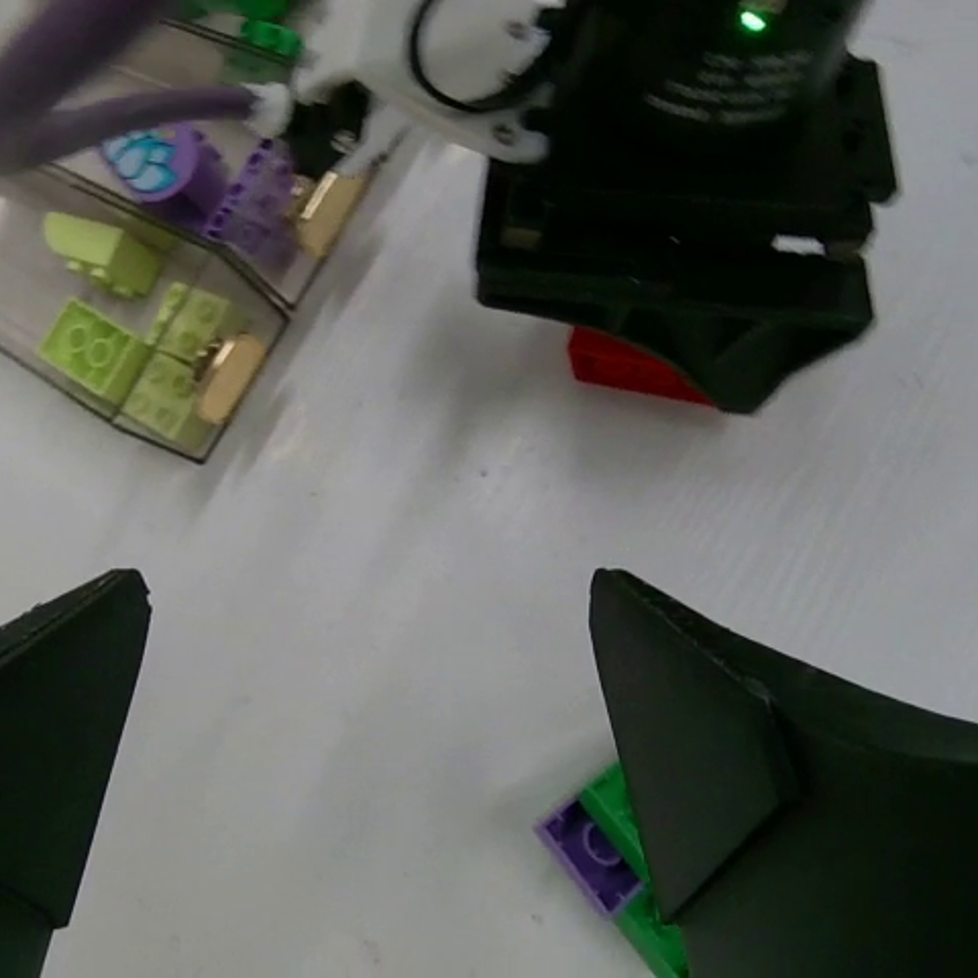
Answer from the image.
### To centre the green lego seen at [104, 253] in the frame, would a left or right pan of the camera help?
Left.

### To slide the purple brick seen at [571, 834] until it touches the green brick seen at [164, 398], which way, left or right, must the purple brick seen at [571, 834] be pushed as seen in the image?
Left.

### If the picture were flipped upside down, would the green brick seen at [164, 398] be above the purple brick seen at [571, 834]?
No.

### If the column index for the green lego seen at [104, 253] were accidentally copied from the purple brick seen at [571, 834], would it be too small or too large, with columns numbered left to right?
Too large.

### If x were measured rightward from the left edge, which of the green brick seen at [164, 398] and the image centre would have the higher x, the centre or the object?
The centre.

